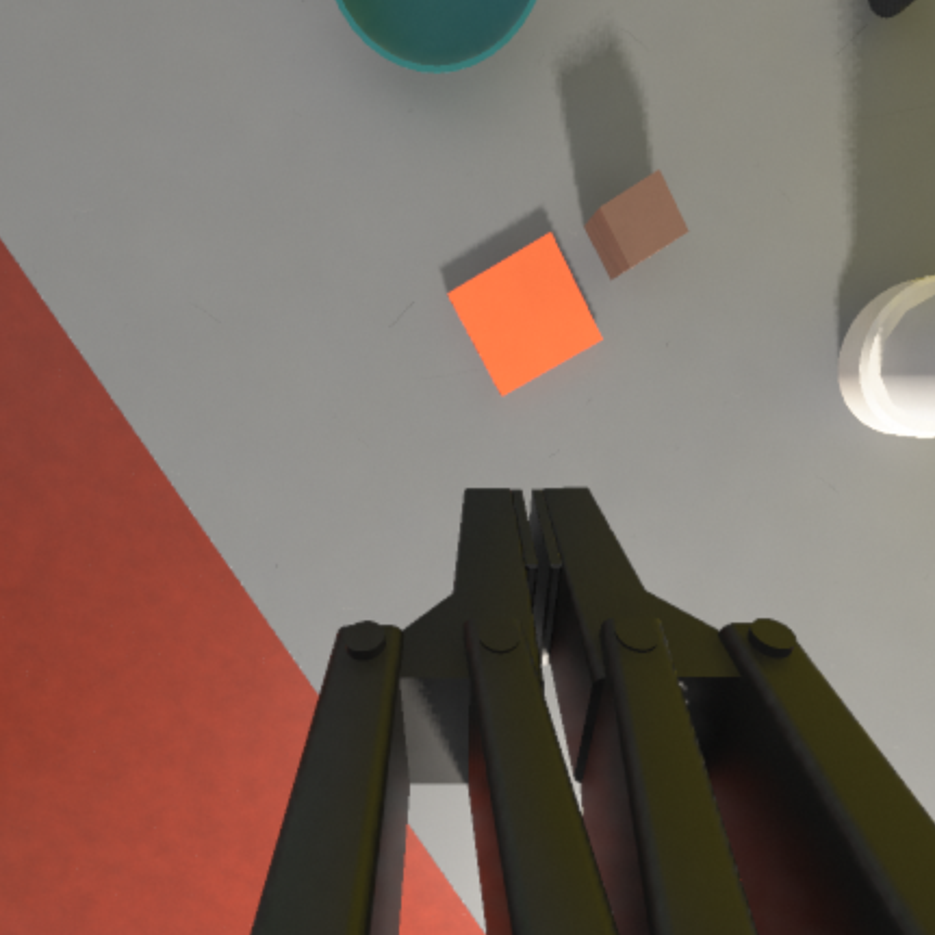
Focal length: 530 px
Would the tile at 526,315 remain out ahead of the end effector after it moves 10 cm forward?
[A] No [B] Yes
[B] Yes
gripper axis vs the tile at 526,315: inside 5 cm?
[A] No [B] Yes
[B] Yes
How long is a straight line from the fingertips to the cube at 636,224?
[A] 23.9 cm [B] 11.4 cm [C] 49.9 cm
[A] 23.9 cm
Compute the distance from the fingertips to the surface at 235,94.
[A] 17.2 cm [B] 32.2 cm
[B] 32.2 cm
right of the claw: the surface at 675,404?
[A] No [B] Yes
[B] Yes
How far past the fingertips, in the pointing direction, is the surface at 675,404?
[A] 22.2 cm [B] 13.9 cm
[A] 22.2 cm
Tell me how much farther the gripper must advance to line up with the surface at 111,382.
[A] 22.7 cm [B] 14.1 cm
[A] 22.7 cm
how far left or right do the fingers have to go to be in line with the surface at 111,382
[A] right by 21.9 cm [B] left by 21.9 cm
[B] left by 21.9 cm
